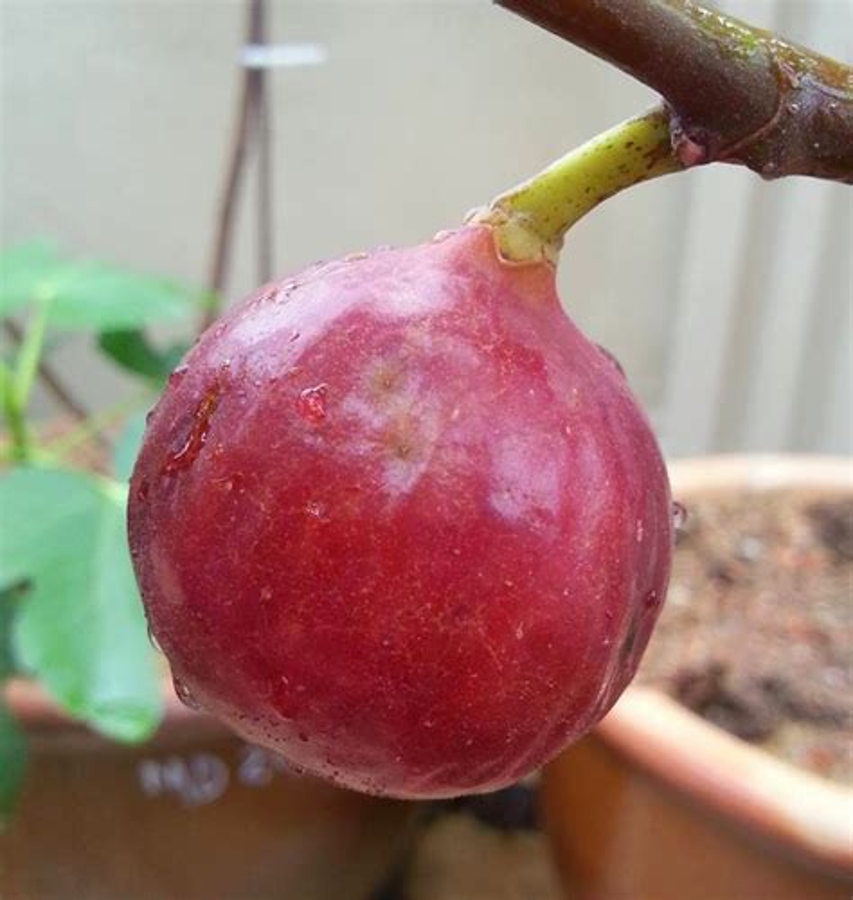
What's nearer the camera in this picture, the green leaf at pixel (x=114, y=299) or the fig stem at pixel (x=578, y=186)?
The fig stem.
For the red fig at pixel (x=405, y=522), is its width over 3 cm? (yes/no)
Yes.
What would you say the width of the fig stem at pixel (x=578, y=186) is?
0.6 cm.
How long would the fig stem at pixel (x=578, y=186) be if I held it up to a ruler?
2.0 cm.
